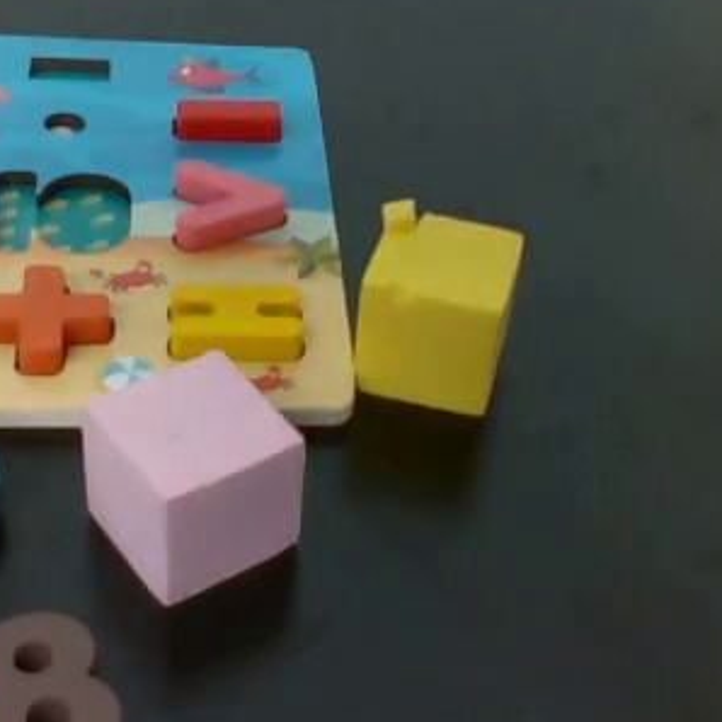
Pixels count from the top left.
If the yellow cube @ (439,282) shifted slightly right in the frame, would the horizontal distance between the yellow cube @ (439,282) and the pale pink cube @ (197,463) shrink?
No.
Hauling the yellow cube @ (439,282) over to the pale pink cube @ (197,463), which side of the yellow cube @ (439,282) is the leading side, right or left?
Left.
